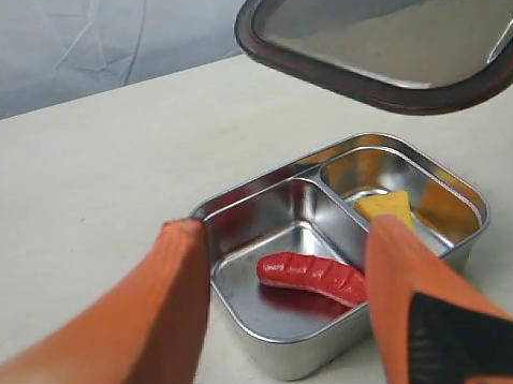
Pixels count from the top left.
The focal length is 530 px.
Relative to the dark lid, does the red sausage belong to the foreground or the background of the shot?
the background
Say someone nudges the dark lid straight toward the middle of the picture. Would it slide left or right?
left
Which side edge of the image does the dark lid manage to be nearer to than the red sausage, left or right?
right
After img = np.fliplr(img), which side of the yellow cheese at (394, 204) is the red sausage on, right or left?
right
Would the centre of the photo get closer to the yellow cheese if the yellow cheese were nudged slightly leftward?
yes
